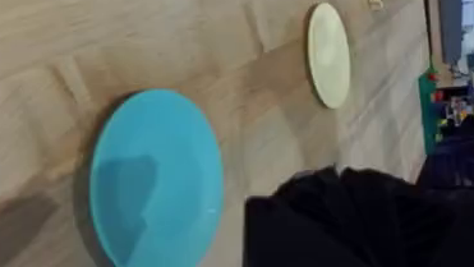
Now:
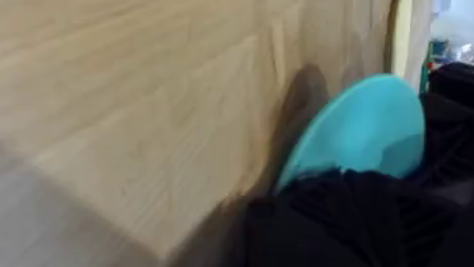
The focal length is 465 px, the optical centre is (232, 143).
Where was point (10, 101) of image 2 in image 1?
out of view
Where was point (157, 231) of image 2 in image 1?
out of view
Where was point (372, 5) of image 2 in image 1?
[257, 33]
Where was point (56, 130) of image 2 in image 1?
out of view
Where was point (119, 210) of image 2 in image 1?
out of view
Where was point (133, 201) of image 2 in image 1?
out of view
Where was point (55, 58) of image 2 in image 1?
out of view
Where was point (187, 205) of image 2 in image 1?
out of view
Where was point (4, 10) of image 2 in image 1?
out of view
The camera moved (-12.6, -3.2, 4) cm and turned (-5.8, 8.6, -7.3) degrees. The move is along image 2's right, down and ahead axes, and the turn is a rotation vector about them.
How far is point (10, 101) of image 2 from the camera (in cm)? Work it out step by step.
Match in image 1: out of view, so can't triangulate
Depth by eye ≈ 7.2 cm
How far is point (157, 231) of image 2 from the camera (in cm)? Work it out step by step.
Match in image 1: out of view, so can't triangulate
Depth by eye ≈ 11.5 cm
